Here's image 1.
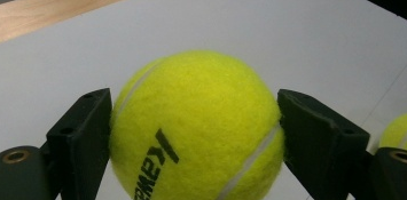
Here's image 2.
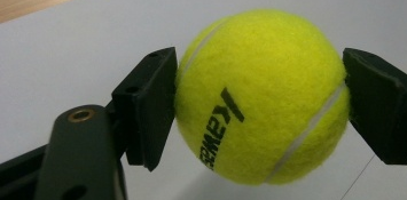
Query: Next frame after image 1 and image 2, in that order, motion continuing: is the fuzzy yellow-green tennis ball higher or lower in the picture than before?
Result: higher
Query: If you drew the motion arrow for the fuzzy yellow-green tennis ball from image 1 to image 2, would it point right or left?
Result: right
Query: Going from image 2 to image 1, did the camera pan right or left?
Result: right
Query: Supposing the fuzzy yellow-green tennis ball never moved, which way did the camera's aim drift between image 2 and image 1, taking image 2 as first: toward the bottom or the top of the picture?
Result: the top
